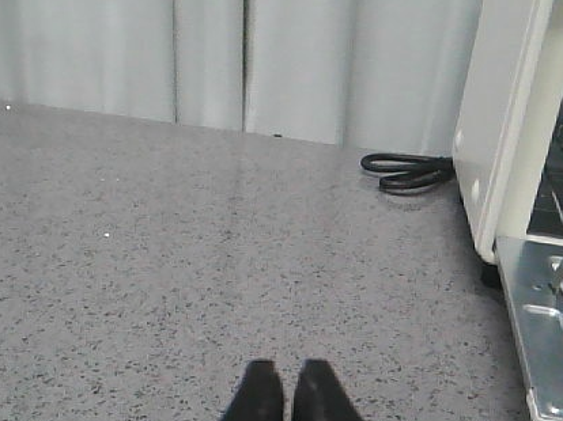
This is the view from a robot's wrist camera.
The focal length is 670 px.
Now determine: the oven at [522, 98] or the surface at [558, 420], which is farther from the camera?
The oven at [522, 98]

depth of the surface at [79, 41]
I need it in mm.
About 683 millimetres

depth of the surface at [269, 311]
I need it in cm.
About 38.2 centimetres

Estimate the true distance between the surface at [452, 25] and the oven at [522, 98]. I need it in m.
About 0.285 metres

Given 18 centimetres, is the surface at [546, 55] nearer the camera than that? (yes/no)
No

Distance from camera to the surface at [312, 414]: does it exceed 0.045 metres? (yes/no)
Yes

